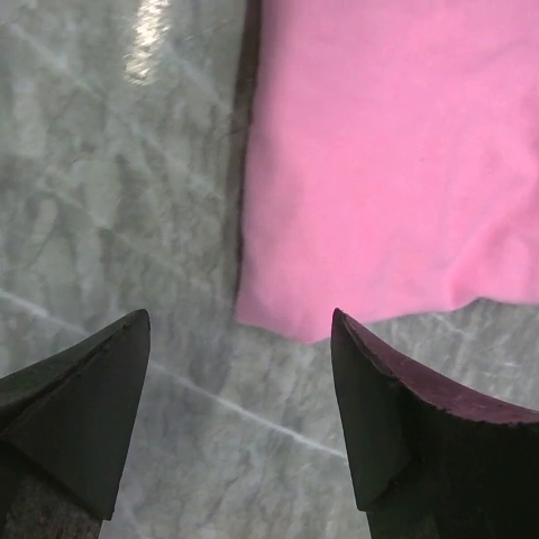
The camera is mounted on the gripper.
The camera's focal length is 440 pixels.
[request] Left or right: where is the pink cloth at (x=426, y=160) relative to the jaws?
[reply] right
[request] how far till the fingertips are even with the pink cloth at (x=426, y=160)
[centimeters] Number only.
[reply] 8.1
